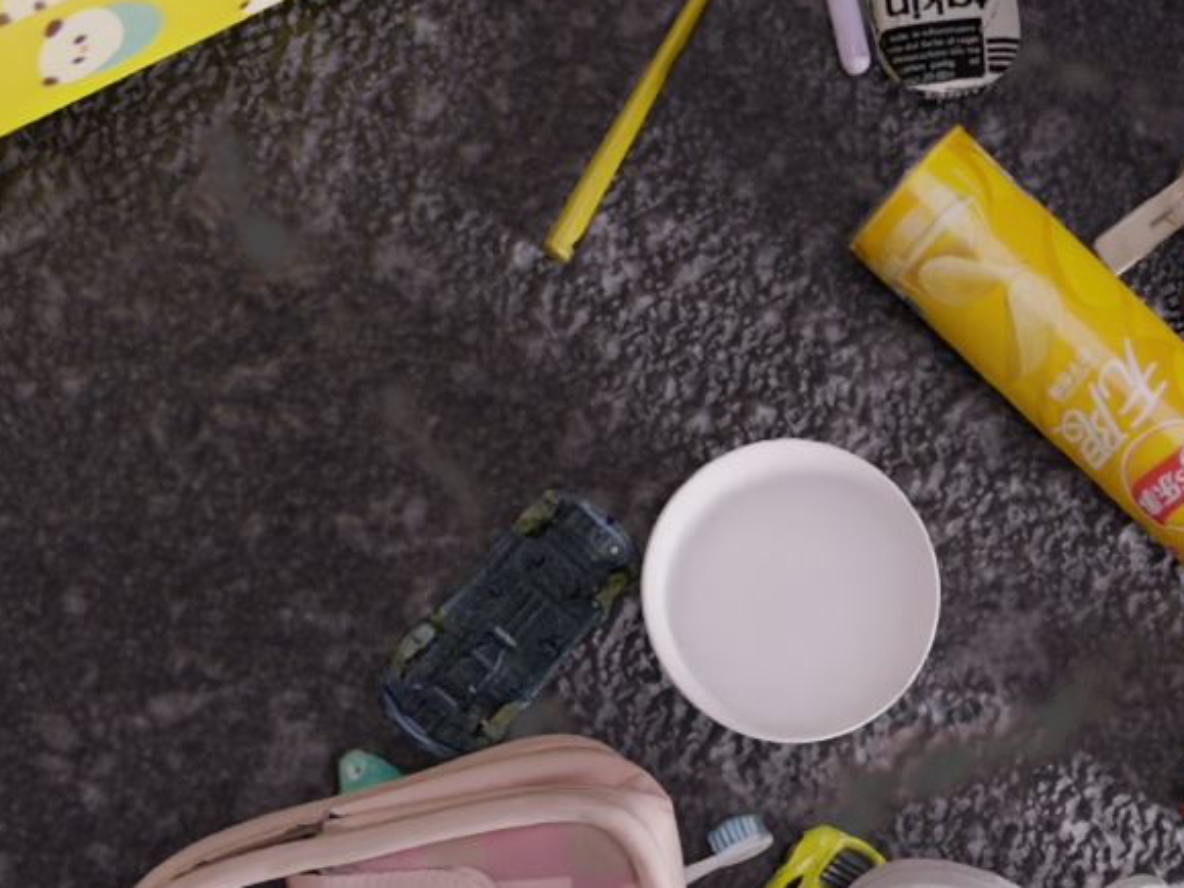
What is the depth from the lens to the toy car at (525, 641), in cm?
75.2
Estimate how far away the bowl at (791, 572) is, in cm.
75.7
